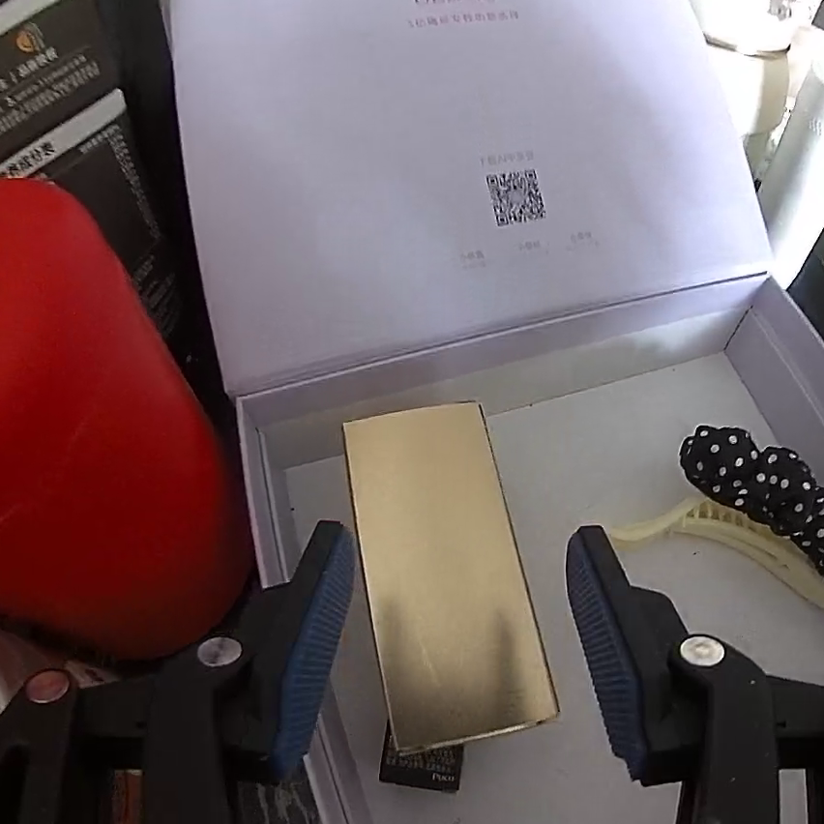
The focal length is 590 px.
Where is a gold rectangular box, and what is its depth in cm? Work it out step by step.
Position in the image: (448, 572)
Endpoints: (365, 592), (520, 561)
Size in pixels = sqrt((520 - 365)^2 + (592 - 561)^2) = 158 px
Physical size ≈ 4.3 cm
Depth = focal length * physical size / size in pixels = 590 * 4.3 / 158 = 16.1 cm
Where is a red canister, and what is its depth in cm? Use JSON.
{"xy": [13, 426], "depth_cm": 9.1}
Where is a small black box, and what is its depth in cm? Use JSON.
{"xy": [424, 770], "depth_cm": 15.8}
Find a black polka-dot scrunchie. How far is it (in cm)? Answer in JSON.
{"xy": [796, 504], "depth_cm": 18.4}
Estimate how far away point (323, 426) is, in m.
0.217
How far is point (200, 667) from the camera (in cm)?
7.3
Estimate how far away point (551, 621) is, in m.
0.203
